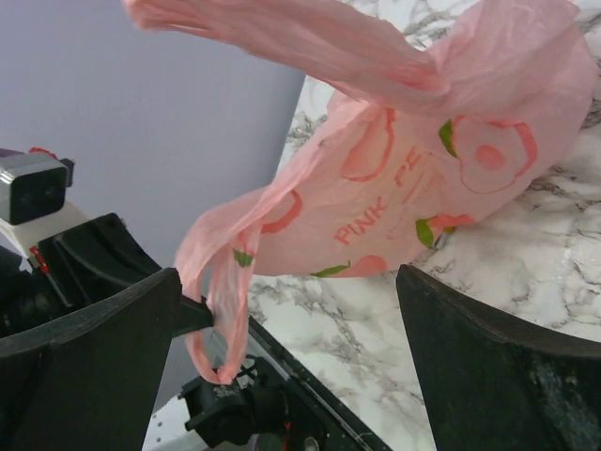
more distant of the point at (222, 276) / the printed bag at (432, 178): printed bag at (432, 178)
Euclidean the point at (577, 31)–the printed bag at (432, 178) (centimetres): 13.9
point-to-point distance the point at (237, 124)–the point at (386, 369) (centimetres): 51.9
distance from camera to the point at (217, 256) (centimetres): 26.3
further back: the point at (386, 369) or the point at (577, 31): point at (386, 369)
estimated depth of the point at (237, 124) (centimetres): 71.8
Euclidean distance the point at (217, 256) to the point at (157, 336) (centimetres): 13.8
